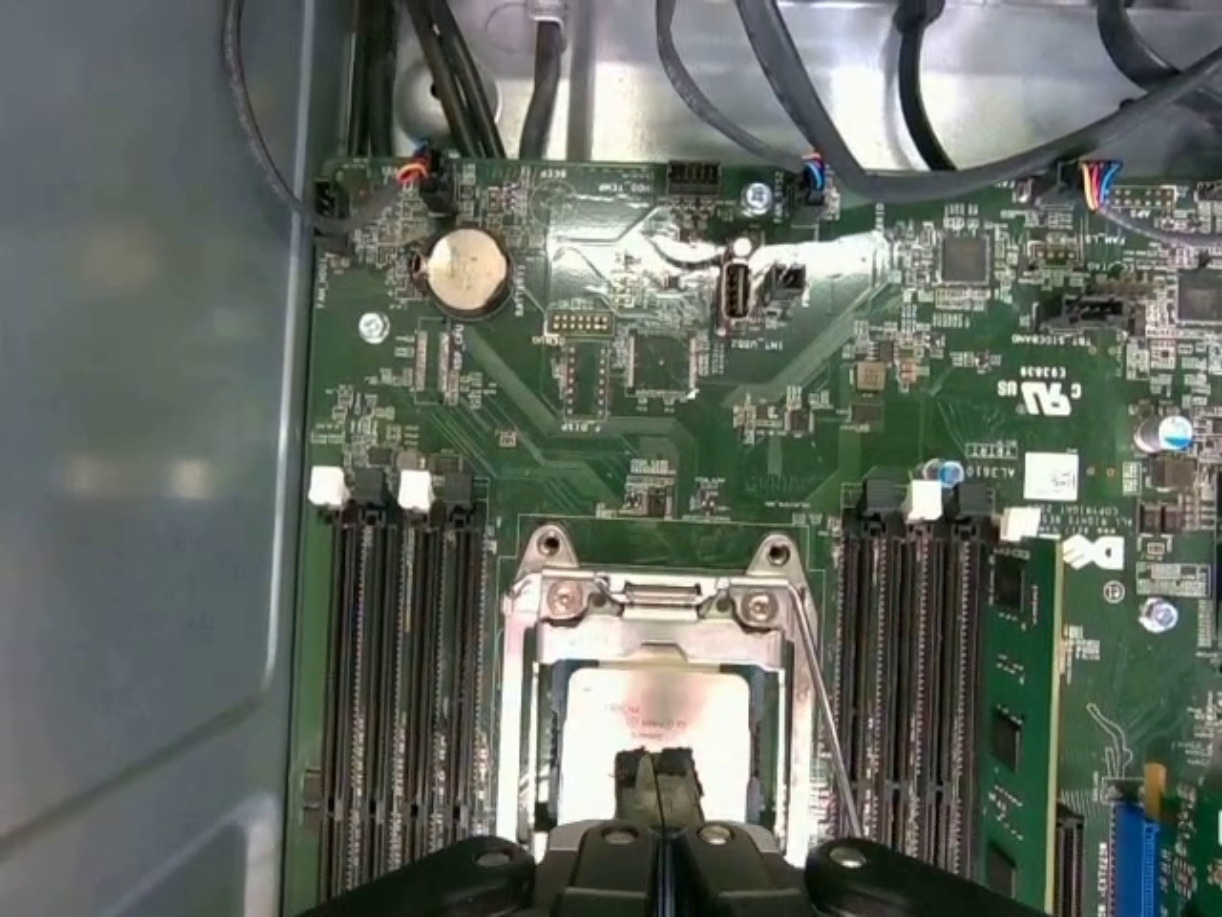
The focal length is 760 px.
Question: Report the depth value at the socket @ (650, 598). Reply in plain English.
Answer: The socket @ (650, 598) is at a depth of 18.0 centimeters.

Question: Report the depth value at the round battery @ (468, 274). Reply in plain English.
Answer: The round battery @ (468, 274) is at a depth of 18.4 centimeters.

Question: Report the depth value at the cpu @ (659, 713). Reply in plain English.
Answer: The cpu @ (659, 713) is at a depth of 17.7 centimeters.

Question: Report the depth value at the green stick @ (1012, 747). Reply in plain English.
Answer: The green stick @ (1012, 747) is at a depth of 16.2 centimeters.

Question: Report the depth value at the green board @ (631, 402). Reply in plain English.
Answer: The green board @ (631, 402) is at a depth of 18.8 centimeters.

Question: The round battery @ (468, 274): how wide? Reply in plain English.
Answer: The breadth of the round battery @ (468, 274) is about 2.0 centimeters.

